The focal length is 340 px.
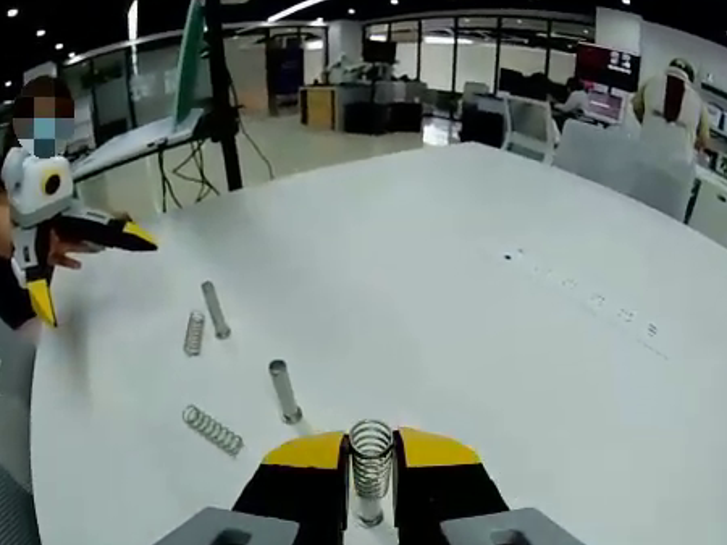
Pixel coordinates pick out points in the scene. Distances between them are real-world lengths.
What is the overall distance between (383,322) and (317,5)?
22.069 ft

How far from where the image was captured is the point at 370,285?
14.87 inches

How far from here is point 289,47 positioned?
5100 millimetres

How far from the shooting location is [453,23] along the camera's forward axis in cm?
469.4

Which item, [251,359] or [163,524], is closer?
[163,524]

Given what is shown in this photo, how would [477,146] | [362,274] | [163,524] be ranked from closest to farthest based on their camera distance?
[163,524] < [362,274] < [477,146]

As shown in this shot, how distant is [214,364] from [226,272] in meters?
0.154

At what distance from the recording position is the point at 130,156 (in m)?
0.450

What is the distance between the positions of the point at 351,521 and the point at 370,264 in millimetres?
294

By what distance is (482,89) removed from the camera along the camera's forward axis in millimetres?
4463

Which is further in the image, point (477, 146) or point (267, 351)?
point (477, 146)

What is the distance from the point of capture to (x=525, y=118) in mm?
2257

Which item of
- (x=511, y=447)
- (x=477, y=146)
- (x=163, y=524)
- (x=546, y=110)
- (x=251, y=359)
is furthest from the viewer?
(x=546, y=110)

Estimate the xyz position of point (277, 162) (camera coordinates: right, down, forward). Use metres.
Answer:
(-0.943, -1.213, 3.559)

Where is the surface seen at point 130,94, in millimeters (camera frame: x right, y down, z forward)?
(-3617, -2821, 3908)

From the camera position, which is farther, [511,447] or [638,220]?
[638,220]

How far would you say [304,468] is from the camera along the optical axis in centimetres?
8.1

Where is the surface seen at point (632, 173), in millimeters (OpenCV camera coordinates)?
(772, -291, 733)

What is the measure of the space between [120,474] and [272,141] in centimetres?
484.0

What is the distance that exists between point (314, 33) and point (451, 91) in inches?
107.08

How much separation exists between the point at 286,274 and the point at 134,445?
0.838ft

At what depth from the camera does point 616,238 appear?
49.3 cm

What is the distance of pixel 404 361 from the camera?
284 mm
